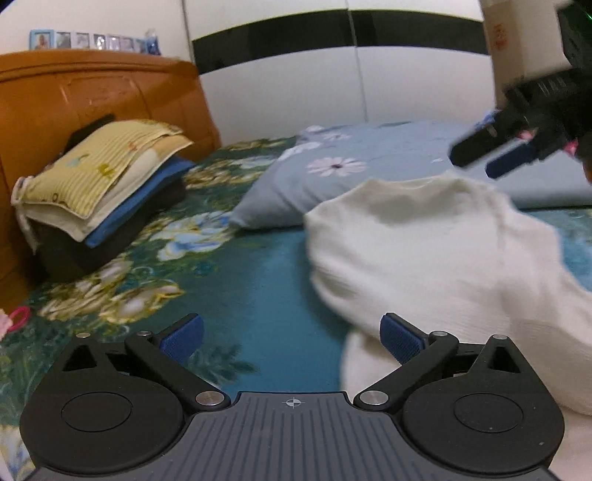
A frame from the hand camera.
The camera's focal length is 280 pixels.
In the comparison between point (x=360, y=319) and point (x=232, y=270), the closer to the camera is point (x=360, y=319).
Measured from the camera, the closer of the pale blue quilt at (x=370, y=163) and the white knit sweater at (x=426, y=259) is the white knit sweater.
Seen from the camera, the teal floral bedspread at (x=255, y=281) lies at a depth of 33.7 cm.
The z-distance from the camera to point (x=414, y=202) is 39.0 cm.
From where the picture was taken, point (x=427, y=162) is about 53.8 cm away.
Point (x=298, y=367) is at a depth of 21.2 cm.
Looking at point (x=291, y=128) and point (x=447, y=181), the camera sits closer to point (x=447, y=181).
